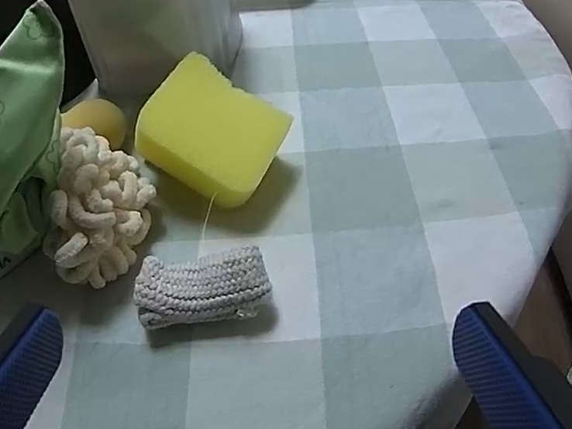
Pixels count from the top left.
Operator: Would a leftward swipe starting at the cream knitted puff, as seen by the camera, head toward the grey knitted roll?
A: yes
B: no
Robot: B: no
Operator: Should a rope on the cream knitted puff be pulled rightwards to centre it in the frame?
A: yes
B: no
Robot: A: yes
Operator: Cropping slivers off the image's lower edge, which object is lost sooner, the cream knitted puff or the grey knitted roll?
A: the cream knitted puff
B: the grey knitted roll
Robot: B: the grey knitted roll
